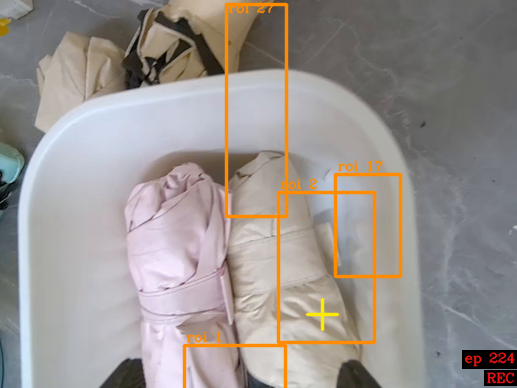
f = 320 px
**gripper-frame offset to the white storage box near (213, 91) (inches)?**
0.4 to the left / 2.6 up / 2.7 forward

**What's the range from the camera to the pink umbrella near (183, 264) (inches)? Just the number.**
7.2

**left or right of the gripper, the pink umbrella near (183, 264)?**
left

